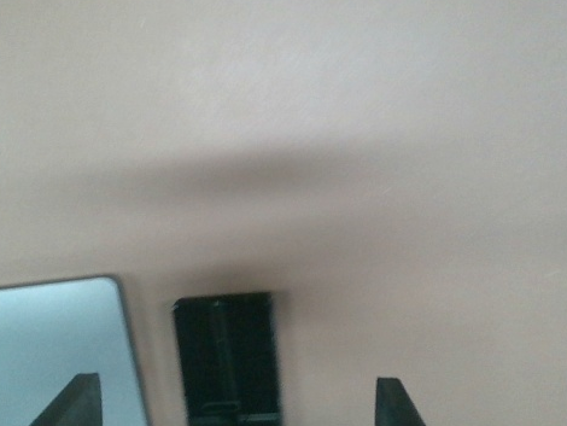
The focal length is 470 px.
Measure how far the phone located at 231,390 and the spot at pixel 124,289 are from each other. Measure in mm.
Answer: 106 mm
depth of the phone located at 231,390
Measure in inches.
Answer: 13.2 in
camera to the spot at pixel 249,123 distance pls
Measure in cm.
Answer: 30.9 cm
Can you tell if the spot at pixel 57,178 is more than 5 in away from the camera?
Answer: yes
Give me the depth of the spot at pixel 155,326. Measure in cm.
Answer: 33.4 cm
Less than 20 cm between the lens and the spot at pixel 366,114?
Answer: no
